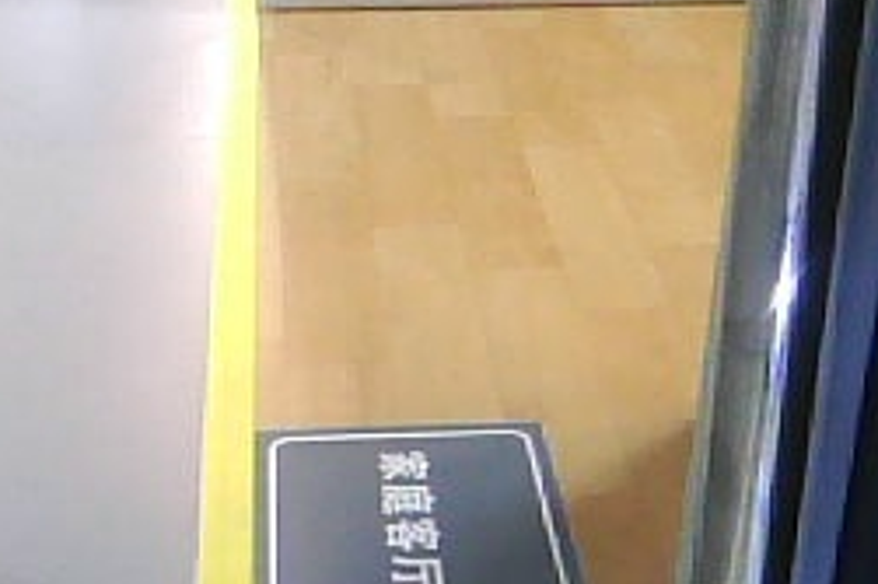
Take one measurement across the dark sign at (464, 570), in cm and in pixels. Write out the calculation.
True span ≈ 29.3 cm
Edges: (263, 577), (577, 567)
Apparent span = √((577 - 263)² + (577 - 567)²) = 314 px
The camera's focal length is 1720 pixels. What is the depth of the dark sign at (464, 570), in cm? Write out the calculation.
Distance from the camera = focal length × true span / apparent span = 1720 × 29.3 / 314 = 160.5 cm
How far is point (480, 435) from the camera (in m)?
1.805
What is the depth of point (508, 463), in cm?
176.1
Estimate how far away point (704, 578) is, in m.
1.076
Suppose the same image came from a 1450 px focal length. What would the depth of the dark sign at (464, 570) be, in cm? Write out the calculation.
Distance from the camera = focal length × true span / apparent span = 1450 × 29.3 / 314 = 135.3 cm
